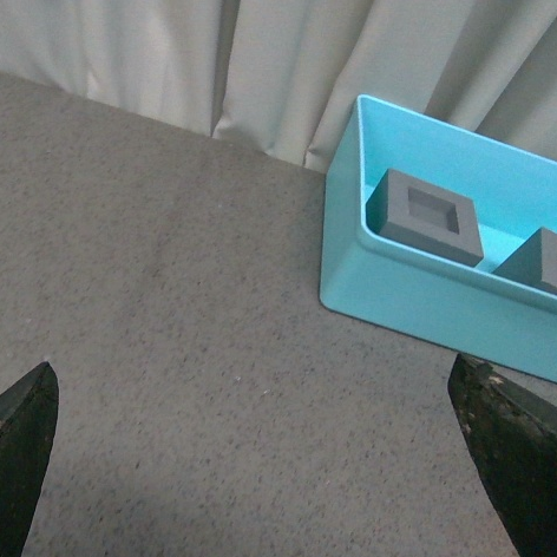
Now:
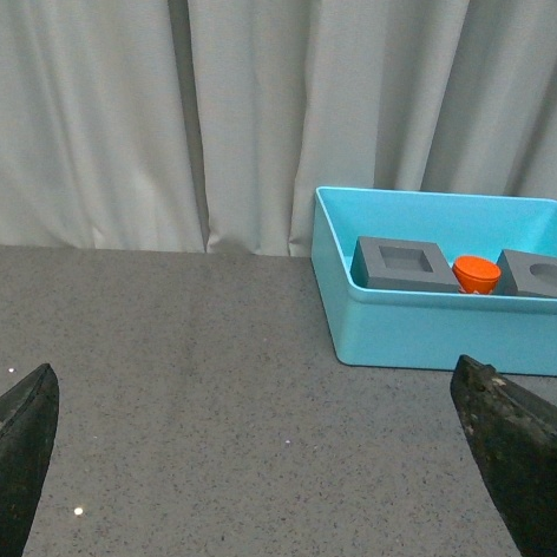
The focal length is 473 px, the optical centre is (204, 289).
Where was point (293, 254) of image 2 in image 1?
[307, 165]
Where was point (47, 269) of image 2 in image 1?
[24, 108]
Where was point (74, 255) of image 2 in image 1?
[60, 99]
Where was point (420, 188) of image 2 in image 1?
[478, 128]
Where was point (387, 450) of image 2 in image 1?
[340, 413]
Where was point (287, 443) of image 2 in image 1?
[236, 379]
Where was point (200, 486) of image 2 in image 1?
[128, 404]
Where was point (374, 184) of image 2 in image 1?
[426, 109]
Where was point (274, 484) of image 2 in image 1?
[209, 420]
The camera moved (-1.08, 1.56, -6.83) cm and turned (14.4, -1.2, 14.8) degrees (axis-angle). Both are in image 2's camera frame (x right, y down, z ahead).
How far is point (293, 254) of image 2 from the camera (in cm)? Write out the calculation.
Match in image 1: (307, 165)
Lens distortion: small
Corrected for the turn = (307, 165) rotated by (-14.4, 1.2, -14.8) degrees = (294, 263)
Disparity in y = 263 - 254 = 9 px, too small to triangulate
Depth by eye: about 68.7 cm
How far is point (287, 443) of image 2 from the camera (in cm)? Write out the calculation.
Match in image 1: (236, 379)
Lens distortion: small
Corrected for the turn = (236, 379) rotated by (-14.4, 1.2, -14.8) degrees = (289, 496)
Disparity in y = 496 - 443 = 53 px
Pixels from centre = 496 - 289 = 207 px
Depth = (focal length * move down - pixels from centre * move ahead) / disparity = (473 * 1.56 - 207 * (-6.83)) / 53 = (737.88 - (-1413.81)) / 53 = 2151.69 / 53 = 40.6 cm
